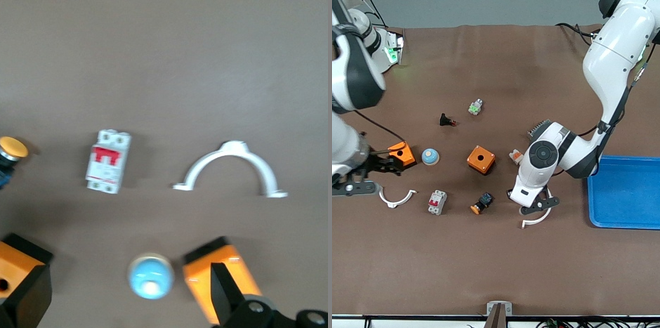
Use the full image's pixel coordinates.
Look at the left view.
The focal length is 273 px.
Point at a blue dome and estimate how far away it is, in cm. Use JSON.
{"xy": [150, 276], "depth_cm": 37.6}
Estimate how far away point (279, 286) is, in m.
0.415
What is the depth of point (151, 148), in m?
0.383
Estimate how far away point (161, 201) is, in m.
0.396
